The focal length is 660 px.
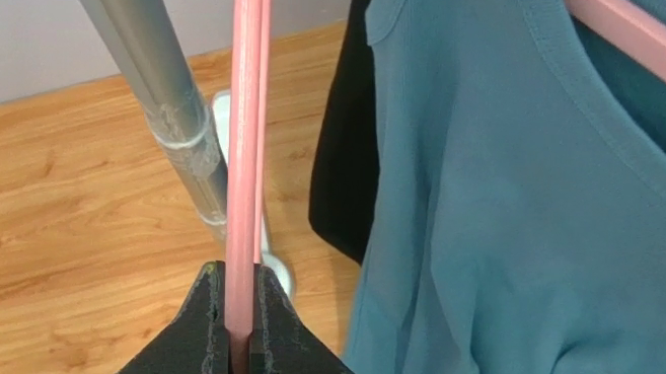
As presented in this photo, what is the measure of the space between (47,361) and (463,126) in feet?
1.431

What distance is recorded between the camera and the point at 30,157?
63.4cm

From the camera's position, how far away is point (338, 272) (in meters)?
0.584

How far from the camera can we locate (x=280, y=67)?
652 mm

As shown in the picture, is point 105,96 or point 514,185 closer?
point 514,185

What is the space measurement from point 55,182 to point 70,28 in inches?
6.04

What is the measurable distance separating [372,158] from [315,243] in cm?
16.6

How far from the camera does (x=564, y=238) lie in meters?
0.361

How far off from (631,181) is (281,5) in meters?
0.410

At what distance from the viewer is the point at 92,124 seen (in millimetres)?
642

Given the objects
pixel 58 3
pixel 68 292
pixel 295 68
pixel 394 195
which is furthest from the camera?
pixel 295 68

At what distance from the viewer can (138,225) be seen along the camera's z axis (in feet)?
1.987

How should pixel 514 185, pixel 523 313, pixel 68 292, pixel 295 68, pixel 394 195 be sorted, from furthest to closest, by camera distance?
pixel 295 68 > pixel 68 292 > pixel 523 313 > pixel 394 195 > pixel 514 185

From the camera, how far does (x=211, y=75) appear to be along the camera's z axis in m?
0.652

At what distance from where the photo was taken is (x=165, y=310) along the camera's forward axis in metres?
0.579

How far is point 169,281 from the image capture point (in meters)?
0.587

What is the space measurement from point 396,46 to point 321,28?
0.348m

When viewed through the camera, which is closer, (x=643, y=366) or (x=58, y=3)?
(x=643, y=366)

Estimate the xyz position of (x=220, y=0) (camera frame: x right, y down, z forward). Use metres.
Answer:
(-0.103, -0.168, 0.588)

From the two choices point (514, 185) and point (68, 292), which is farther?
point (68, 292)

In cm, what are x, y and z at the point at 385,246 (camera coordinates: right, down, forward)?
(3.4, 4.1, 45.8)

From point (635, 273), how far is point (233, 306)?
0.277 meters

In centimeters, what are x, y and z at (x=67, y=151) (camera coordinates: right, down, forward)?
(-26.8, -3.6, 63.4)
